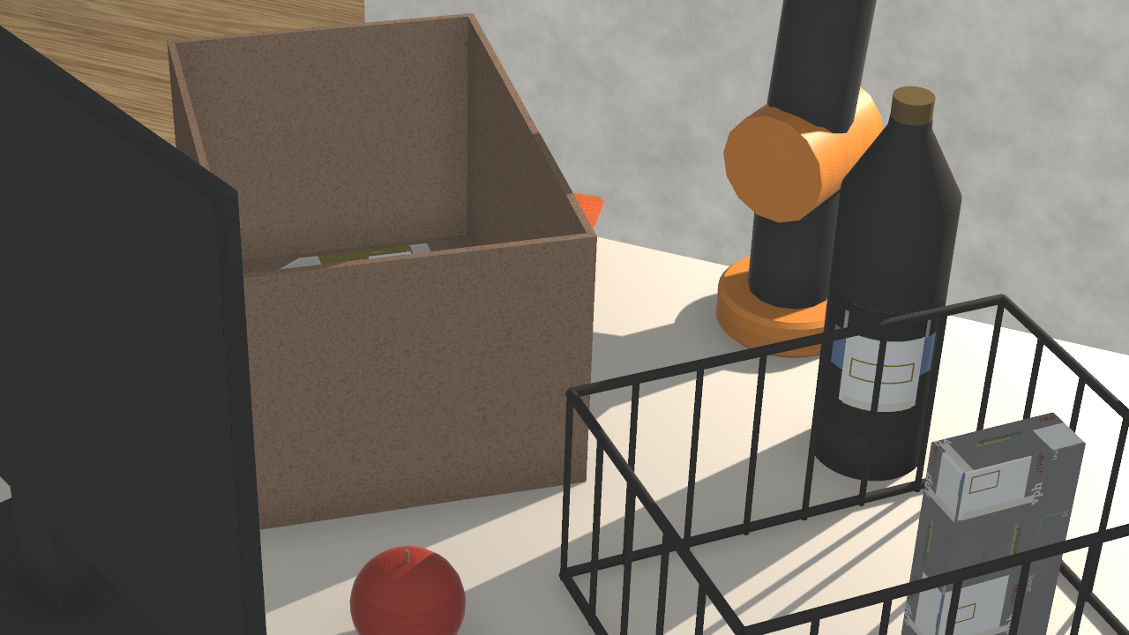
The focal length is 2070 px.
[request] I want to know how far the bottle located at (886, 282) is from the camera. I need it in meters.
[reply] 1.51m
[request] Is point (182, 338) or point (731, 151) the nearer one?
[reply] point (182, 338)
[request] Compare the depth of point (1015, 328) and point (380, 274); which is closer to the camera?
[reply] point (380, 274)
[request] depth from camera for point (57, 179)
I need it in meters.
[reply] 1.16m
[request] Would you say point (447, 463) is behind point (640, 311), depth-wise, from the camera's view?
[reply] nope
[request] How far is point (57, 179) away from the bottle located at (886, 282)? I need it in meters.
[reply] 0.62m
